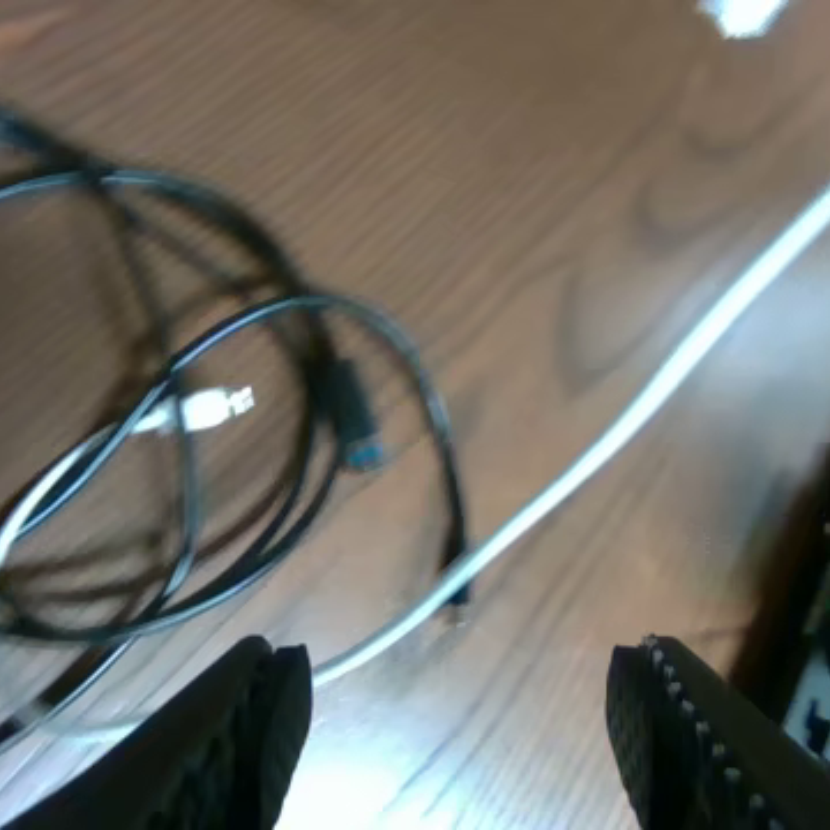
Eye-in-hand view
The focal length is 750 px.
Q: What's the lateral misalignment of the white plug at (213, 404) relative to the jaws? A rough figure will do. Write numbers in words.
A: left seventy-eight millimetres
Q: Robot, how far forward along the gripper's axis is the white plug at (213, 404) from your fingertips? A rough figure will do. Write numbers in words.
A: one hundred forty-three millimetres
